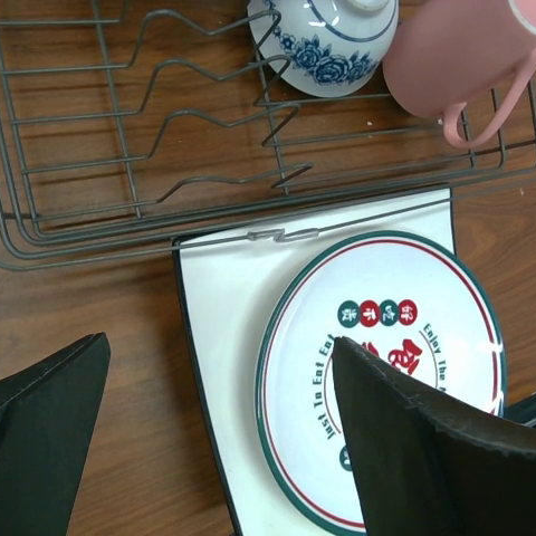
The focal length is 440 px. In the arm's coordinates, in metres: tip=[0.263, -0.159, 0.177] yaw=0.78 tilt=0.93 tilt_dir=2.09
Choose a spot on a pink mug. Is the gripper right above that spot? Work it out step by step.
Pink mug: pixel (460, 47)
Going straight down, the gripper lands at: (149, 316)
Offset right in the picture ≈ 0.195 m
Offset up in the picture ≈ 0.184 m
Picture right, in the arm's axes = (cos(yaw), sin(yaw)) = (cos(0.78), sin(0.78)) = (0.711, 0.703)
Picture up, in the arm's axes = (-sin(yaw), cos(yaw)) = (-0.703, 0.711)
Move = offset right × picture right + offset up × picture up = 0.195 × (0.711, 0.703) + 0.184 × (-0.703, 0.711) = (0.009, 0.268) m
New position = tip + move = (0.263, -0.159) + (0.009, 0.268) = (0.272, 0.109) m
Distance to move = √(0.009² + 0.268²) = 0.268 m
Lined up (within 0.02 m)? 0.268 ≥ 0.02, so no
